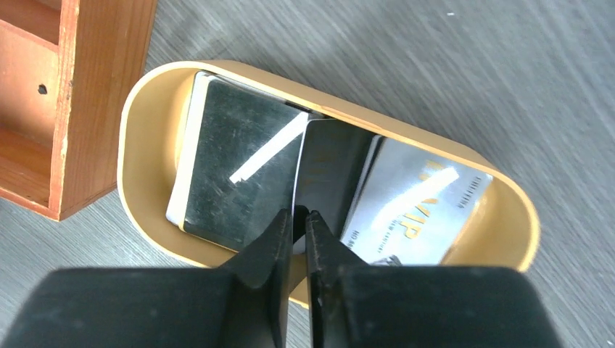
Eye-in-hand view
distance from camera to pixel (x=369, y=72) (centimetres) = 15.5
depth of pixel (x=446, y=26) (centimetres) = 14.2
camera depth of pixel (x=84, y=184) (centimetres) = 16.7
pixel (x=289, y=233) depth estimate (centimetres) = 11.4
